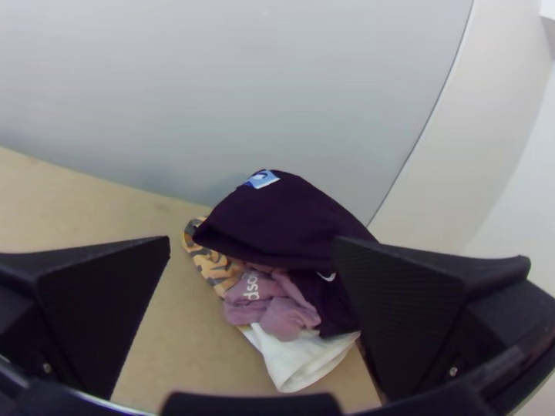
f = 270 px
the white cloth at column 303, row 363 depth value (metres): 0.25
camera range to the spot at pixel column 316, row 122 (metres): 0.55
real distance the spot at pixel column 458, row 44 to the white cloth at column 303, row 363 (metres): 0.84
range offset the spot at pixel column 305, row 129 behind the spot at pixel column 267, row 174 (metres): 0.17
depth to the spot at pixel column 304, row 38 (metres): 0.44
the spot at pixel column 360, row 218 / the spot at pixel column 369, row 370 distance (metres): 0.50
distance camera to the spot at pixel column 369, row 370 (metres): 0.34
